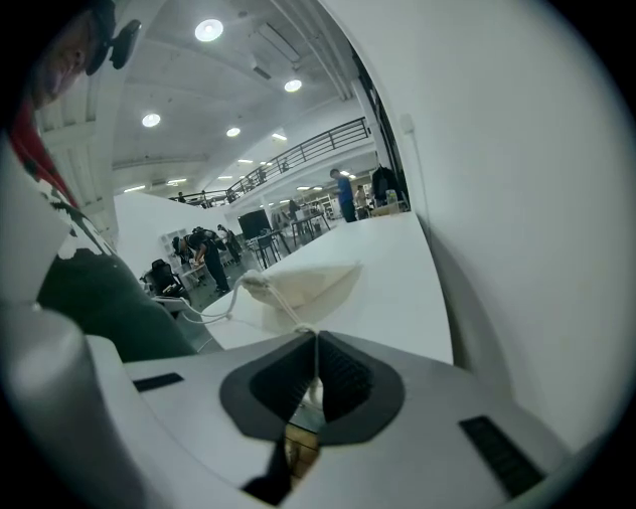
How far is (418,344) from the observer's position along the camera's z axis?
19.7 cm

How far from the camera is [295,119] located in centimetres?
585.6

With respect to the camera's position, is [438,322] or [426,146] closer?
[438,322]

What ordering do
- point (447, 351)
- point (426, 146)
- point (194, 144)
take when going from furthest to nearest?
1. point (194, 144)
2. point (426, 146)
3. point (447, 351)

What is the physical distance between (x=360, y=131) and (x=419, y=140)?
6.350 metres

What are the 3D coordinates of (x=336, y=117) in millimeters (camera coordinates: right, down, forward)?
(778, -5861, 5105)

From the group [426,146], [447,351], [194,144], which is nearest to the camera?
[447,351]

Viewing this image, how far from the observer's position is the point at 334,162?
5599 millimetres

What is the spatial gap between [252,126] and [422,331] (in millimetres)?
9048

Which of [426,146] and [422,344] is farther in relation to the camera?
[426,146]

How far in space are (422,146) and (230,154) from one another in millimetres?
10320

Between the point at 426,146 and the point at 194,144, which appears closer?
the point at 426,146

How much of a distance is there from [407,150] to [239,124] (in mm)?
8237

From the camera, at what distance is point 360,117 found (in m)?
4.742

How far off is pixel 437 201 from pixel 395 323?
611mm

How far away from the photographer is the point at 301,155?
6444 mm

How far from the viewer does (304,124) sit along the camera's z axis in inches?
228.54

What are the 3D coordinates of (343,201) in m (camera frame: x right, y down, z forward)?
(0.560, -1.156, 3.181)

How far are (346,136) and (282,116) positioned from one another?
3.305 m

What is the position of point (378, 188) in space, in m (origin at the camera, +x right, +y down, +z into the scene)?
(1.480, -1.608, 3.367)

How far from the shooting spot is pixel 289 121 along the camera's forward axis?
5.924m

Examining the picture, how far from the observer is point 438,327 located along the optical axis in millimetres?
208

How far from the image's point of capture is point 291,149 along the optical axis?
6311 mm
